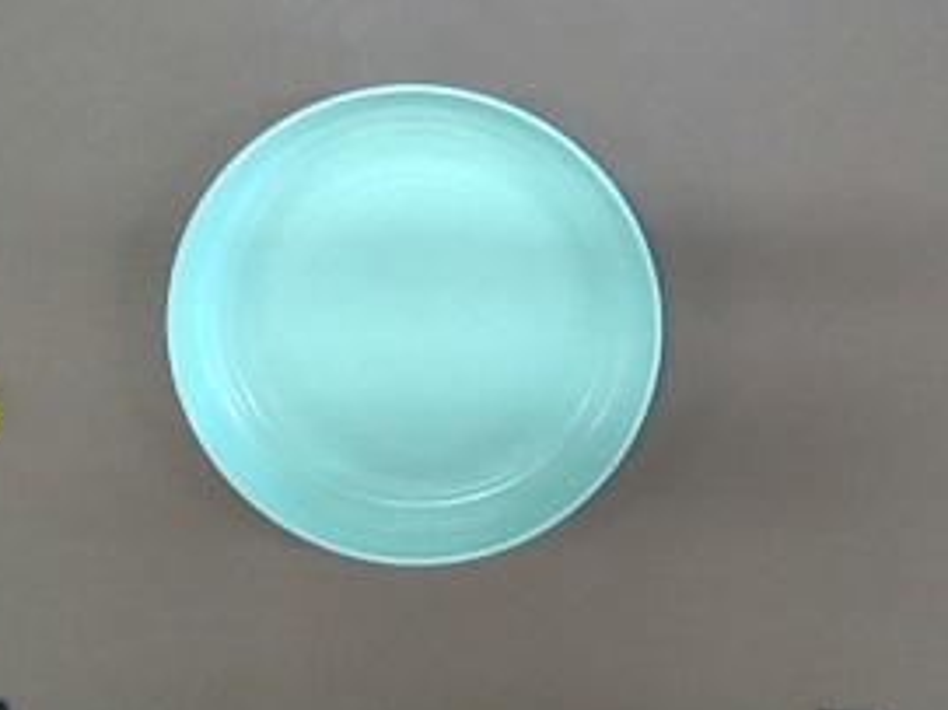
Question: narrower than 8 cm, the green plate? Answer yes or no.
Answer: no

